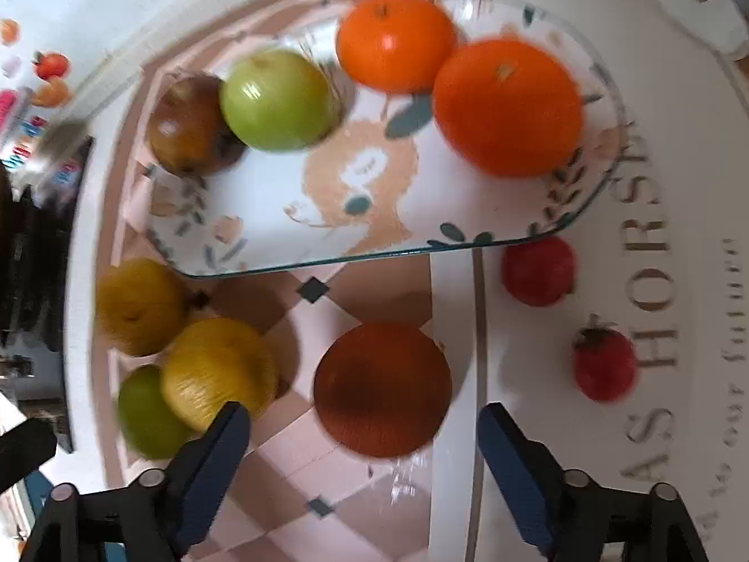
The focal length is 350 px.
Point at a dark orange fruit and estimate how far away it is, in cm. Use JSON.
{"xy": [382, 388], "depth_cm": 11.2}
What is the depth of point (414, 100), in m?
0.159
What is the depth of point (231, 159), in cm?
18.7
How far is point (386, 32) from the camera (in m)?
0.118
